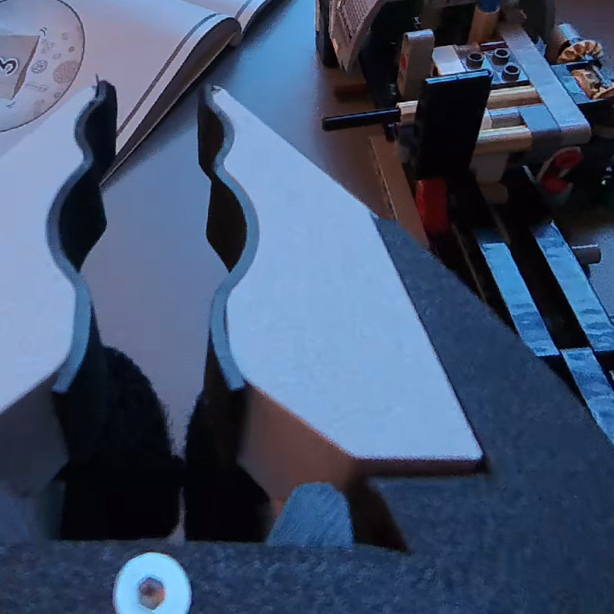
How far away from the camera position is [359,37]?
212 mm

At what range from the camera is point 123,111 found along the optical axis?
243 mm

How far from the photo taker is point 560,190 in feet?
0.71

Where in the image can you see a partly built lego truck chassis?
[490, 61]

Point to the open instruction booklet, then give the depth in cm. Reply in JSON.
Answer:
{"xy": [62, 29], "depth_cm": 25.8}

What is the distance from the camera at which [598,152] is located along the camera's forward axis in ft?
0.71

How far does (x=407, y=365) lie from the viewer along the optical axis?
3.21 inches

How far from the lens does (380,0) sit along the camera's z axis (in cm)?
20.0

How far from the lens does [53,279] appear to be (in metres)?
0.08
